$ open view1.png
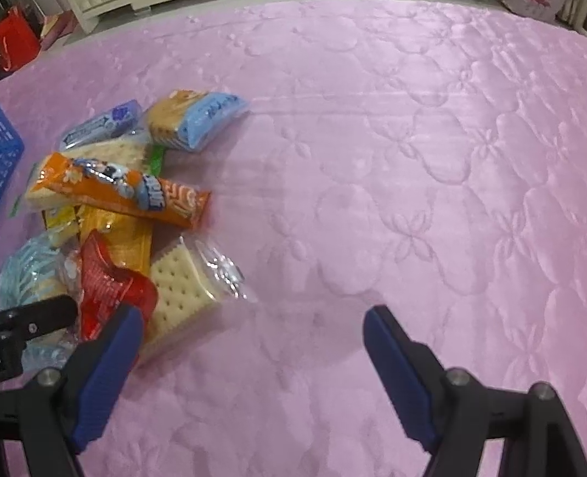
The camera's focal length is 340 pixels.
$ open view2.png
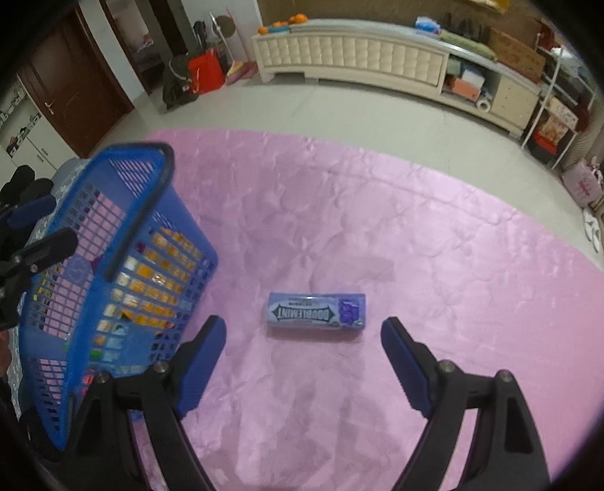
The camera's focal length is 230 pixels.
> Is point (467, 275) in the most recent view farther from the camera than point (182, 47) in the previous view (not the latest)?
no
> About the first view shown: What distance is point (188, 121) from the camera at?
20.8 cm
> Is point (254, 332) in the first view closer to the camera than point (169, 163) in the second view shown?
no
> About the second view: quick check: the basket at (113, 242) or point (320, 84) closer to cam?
the basket at (113, 242)
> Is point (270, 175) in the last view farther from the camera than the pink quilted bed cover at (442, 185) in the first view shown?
yes
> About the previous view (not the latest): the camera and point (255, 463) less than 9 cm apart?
no
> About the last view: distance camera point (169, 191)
13.7 cm
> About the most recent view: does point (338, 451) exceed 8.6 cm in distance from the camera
yes
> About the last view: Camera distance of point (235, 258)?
22.6 cm
